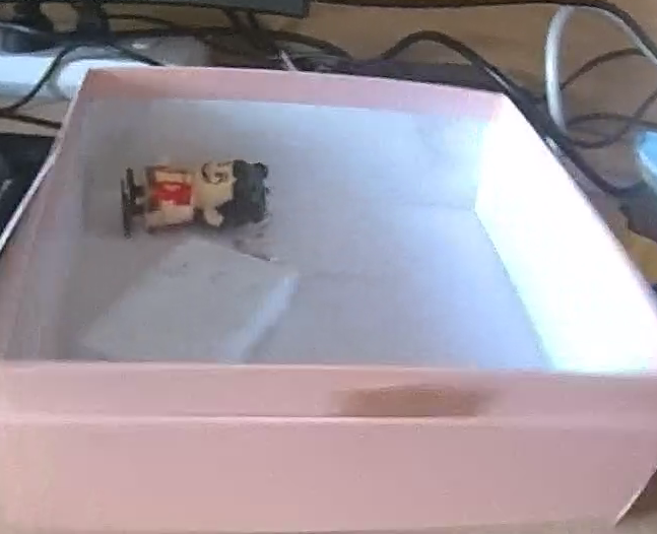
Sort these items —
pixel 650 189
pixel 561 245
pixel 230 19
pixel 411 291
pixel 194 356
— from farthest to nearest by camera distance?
pixel 230 19 → pixel 650 189 → pixel 411 291 → pixel 561 245 → pixel 194 356

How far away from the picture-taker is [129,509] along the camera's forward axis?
0.658ft

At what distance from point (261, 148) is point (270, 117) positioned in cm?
1.6

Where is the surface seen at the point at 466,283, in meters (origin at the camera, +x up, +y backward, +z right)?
(-0.006, -0.326, 0.059)

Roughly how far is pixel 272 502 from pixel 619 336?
0.426 feet

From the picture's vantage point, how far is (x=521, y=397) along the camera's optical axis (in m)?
0.197

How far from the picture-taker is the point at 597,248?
266 mm

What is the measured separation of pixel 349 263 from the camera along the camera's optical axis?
326mm

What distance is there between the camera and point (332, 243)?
1.106ft

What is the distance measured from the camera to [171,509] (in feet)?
0.668

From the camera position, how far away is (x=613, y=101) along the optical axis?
0.484 metres

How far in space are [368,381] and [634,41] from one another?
14.68 inches

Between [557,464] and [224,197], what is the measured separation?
0.606ft

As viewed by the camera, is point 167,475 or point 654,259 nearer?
point 167,475

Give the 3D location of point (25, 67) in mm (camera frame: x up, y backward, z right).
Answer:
(128, -428, -178)

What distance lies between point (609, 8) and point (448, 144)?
0.504 ft

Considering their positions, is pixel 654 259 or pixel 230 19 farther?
pixel 230 19

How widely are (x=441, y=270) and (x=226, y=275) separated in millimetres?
95

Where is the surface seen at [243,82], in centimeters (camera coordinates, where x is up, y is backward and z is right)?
(8.2, -32.9, -3.6)

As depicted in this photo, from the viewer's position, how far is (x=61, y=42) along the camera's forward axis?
1.425 feet

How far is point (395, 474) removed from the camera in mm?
208

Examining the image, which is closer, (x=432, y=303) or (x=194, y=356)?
(x=194, y=356)

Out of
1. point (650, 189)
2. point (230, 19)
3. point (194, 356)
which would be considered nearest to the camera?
point (194, 356)
